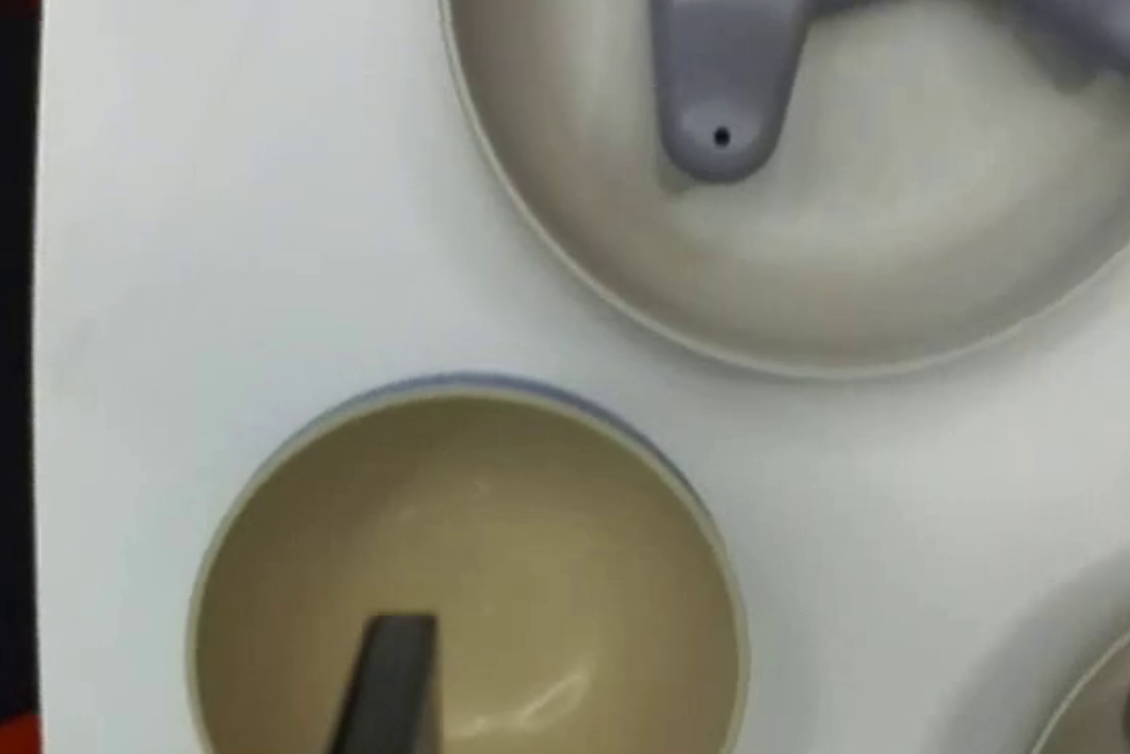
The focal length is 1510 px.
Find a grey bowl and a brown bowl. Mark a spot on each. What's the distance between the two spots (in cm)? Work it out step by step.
Grey bowl: at (864, 240), depth ~ 46.0 cm
Brown bowl: at (560, 583), depth ~ 46.6 cm
Gap in the image plane ~ 13.9 cm
Depth gap = 46.6 - 46.0 = 0.6 cm
Distance = sqrt(gap in the image plane**2 + depth gap**2) = sqrt(13.9**2 + 0.6**2) = 13.9 cm
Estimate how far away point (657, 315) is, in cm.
43.1
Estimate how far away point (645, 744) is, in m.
0.45
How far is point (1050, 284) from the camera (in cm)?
43.4
